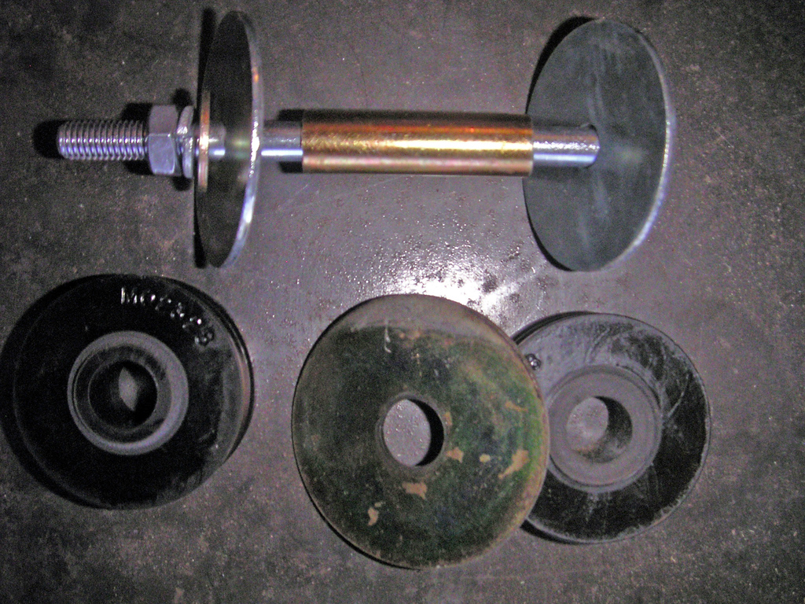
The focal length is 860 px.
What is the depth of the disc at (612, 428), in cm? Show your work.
Edge pixels: (609, 313), (609, 540)
True span ≈ 7.5 cm
Apparent span = 540 − 313 = 227 px
Depth = focal length × true span / apparent span = 860 × 7.5 / 227 = 28.4 cm
